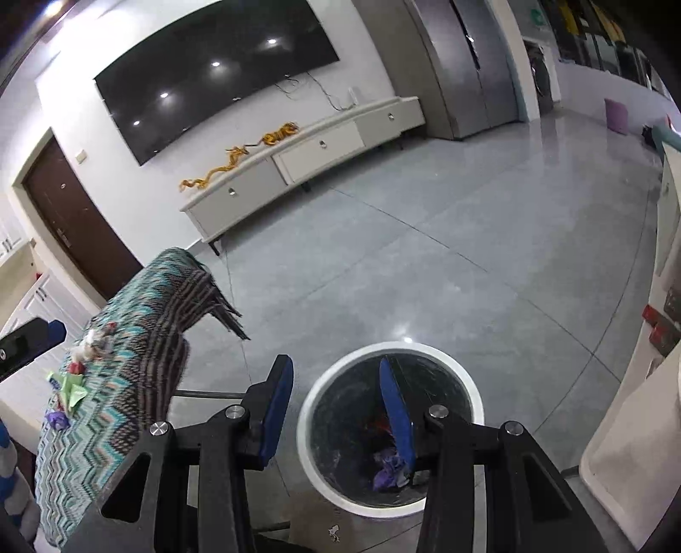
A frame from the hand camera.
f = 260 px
What's the distance to pixel (183, 219) from the camera position? Reply in plain English.
Its depth is about 1.596 meters.
Quick one: depth of the red scrap at (378, 423)? Reply in plain English.
0.448 meters from the camera.
Tell me the distance from the viewpoint to the purple wrapper at (387, 469). Reply in plain English.
Its depth is about 0.378 meters.
Please tell me the depth of the cloth at (127, 374) as seen from the camera. Reply in plain English.
It's 0.217 meters away.
In terms of depth, which comes first from the camera: pixel (462, 187) or pixel (524, 263)? Reply in plain English.
That would be pixel (524, 263).
Tell me how far into the scene pixel (449, 335) sits, measured from the camera. Reply in plain English.
Depth: 0.635 meters.
What's the depth of pixel (368, 107) in this frame? Reply in plain English.
Close to 1.444 meters.
